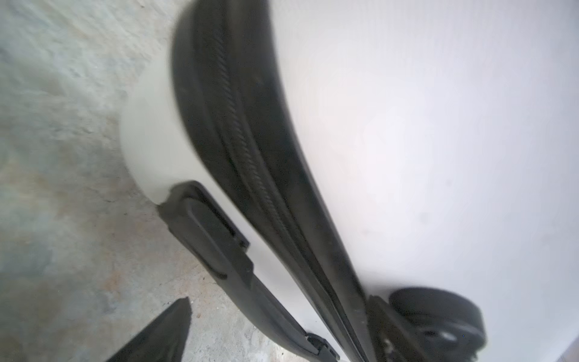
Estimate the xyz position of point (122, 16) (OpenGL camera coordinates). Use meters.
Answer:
(-0.108, 0.113, -0.139)

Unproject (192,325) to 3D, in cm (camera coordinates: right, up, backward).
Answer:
(-6.5, -9.2, -15.0)

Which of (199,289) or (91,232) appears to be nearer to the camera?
(91,232)

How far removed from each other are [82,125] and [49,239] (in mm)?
58

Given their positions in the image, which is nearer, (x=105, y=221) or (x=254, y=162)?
(x=254, y=162)

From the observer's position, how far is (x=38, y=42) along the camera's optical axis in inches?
4.02

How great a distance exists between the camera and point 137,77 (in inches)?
5.56

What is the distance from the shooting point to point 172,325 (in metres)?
0.075

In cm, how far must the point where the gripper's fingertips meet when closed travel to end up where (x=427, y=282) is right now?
6.3

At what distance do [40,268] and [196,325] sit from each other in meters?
0.099

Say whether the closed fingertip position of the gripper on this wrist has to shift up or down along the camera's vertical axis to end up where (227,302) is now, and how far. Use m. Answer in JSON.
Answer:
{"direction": "down", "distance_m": 0.041}

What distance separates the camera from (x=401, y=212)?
62 mm

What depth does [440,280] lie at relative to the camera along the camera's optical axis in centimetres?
7.6

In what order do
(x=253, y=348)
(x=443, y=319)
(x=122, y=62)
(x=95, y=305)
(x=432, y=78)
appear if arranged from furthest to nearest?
(x=253, y=348), (x=122, y=62), (x=95, y=305), (x=443, y=319), (x=432, y=78)

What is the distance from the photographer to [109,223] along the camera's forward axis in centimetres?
11.6

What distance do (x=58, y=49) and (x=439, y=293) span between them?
21.4 cm

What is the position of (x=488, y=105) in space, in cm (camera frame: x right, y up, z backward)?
(4.6, 1.8, -4.5)

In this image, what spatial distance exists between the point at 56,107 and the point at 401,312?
0.623 ft

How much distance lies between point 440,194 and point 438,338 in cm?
5.9

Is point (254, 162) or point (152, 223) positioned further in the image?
point (152, 223)

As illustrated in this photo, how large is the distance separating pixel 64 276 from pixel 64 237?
1.8 centimetres

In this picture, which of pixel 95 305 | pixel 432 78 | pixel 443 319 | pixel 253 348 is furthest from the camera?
pixel 253 348

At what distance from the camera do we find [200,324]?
0.155 meters

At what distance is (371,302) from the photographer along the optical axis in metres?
0.091

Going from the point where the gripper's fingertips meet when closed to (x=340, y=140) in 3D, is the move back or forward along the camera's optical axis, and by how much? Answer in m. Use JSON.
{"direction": "back", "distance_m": 0.039}

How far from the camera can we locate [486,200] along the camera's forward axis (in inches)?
2.10

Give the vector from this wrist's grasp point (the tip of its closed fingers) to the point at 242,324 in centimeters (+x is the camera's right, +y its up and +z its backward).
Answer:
(-3.5, -6.6, -9.8)
